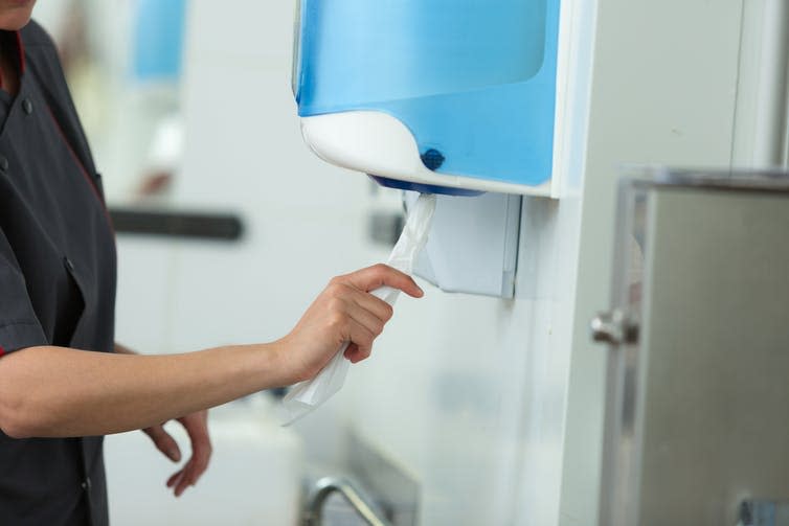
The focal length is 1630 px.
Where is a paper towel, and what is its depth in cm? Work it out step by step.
Location: (387, 294)
Edges: (289, 424), (433, 196)
Size in pixels = √((433 − 289)² + (424 − 196)²) = 270 px
Actual size ≈ 26.0 cm
Depth = focal length × actual size / size in pixels = 1630 × 26.0 / 270 = 157.0 cm
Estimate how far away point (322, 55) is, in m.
1.591
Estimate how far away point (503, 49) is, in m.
1.592
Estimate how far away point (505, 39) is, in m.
1.590
